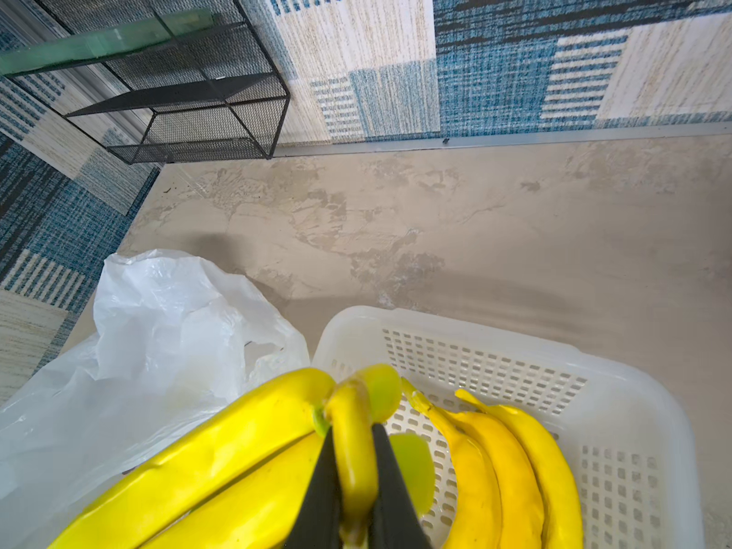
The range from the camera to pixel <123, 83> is 547 millimetres.
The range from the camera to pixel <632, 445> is 231 millimetres.
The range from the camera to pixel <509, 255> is 388 millimetres.
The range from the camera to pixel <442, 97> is 464 millimetres.
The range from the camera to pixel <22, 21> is 480 millimetres.
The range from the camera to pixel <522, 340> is 251 millimetres.
